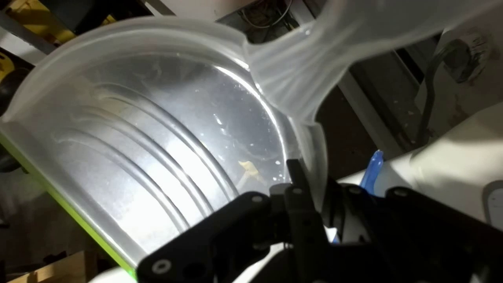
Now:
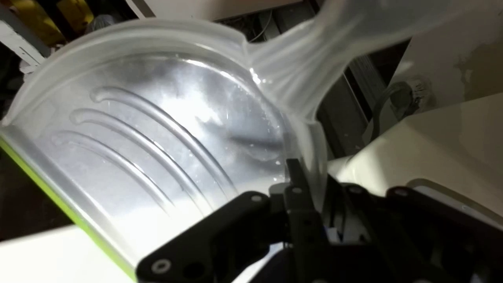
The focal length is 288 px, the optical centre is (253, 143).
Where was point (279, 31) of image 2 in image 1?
[306, 3]
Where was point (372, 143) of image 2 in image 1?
[437, 140]
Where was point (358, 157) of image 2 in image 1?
[423, 155]
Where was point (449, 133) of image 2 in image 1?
out of view
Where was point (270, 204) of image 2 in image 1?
on the gripper
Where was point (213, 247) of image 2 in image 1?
on the gripper
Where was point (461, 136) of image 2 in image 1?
out of view
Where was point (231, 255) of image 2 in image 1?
on the gripper
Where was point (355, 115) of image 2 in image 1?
[403, 78]
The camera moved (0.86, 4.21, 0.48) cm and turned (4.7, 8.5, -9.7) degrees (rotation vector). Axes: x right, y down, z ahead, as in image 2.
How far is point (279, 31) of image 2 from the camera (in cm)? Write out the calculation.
Same point in image 1: (306, 3)
Lens distortion: small
Corrected for the turn = (306, 3) rotated by (-4.7, -8.5, 9.7) degrees = (281, 40)
Disparity in y = 40 - 31 = 9 px, too small to triangulate
Depth by eye ~ 141.0 cm
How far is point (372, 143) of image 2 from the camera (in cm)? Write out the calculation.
Same point in image 1: (437, 140)
Lens distortion: small
Corrected for the turn = (437, 140) rotated by (-4.7, -8.5, 9.7) degrees = (379, 188)
Disparity in y = 188 - 143 = 45 px
Pixels from centre = 188 - 143 = 45 px
Depth = (focal length * move down - pixels from centre * move ahead) / disparity = (288 * 4.21 - 45 * 0.48) / 45 = (1212.48 - 21.6) / 45 = 1190.88 / 45 = 26.5 cm
